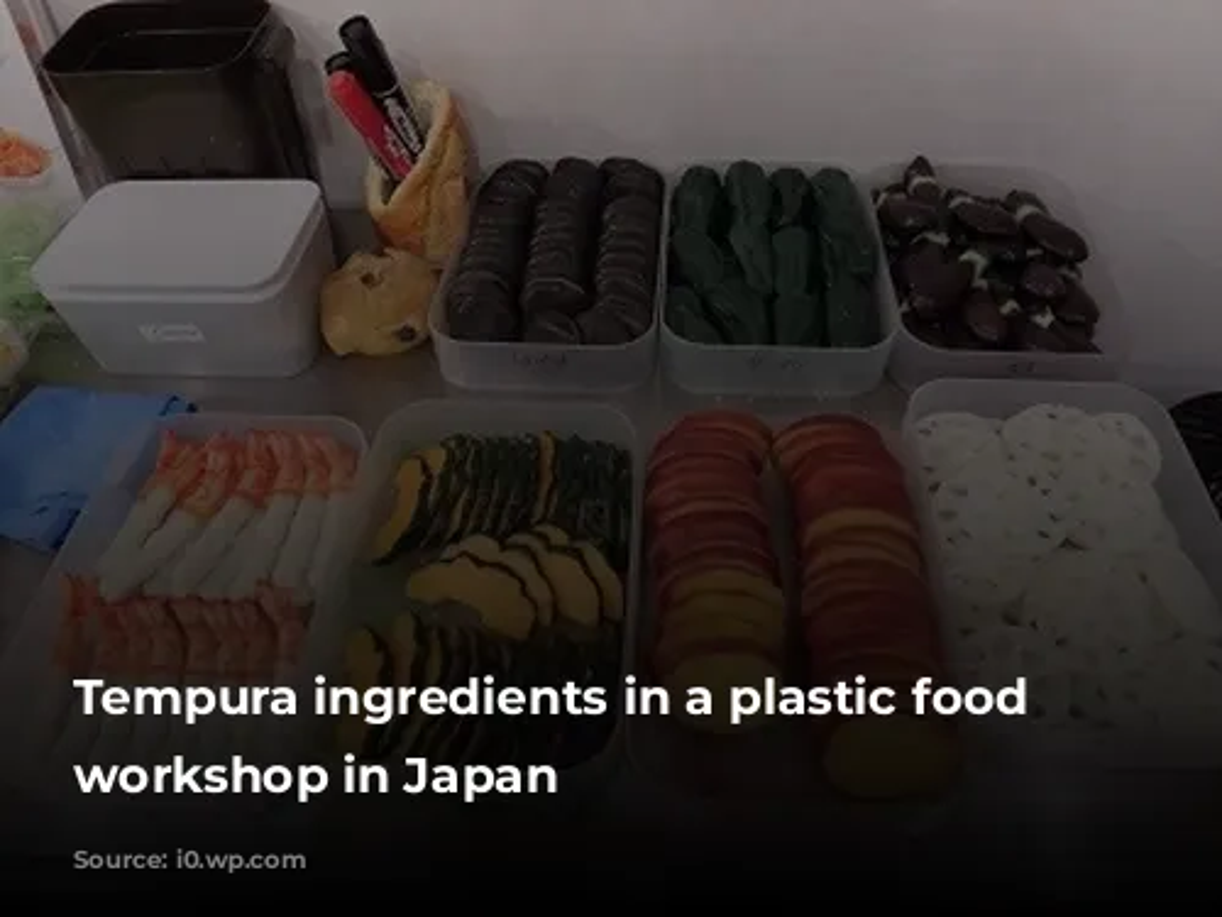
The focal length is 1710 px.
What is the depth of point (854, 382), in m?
1.259
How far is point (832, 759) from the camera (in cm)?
103.4
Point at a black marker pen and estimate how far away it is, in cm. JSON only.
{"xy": [382, 81], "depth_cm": 128.5}
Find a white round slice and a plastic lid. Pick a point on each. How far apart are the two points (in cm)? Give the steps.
White round slice: pixel (993, 514), depth ≈ 115.9 cm
Plastic lid: pixel (182, 238), depth ≈ 127.1 cm
Gap across the image ≈ 61.3 cm
Depth gap = 127.1 - 115.9 = 11.2 cm
Distance = √(gap across the image² + depth gap²) = √(61.3² + 11.2²) = 62.3 cm
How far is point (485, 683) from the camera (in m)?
1.068
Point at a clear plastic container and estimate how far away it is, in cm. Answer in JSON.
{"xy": [389, 580], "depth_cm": 116.9}
